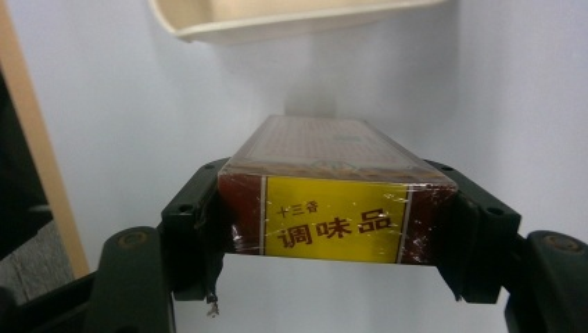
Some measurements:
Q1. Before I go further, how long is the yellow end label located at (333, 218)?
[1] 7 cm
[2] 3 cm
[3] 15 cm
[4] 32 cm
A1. [2]

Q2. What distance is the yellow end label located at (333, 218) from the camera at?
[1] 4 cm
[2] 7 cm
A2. [2]

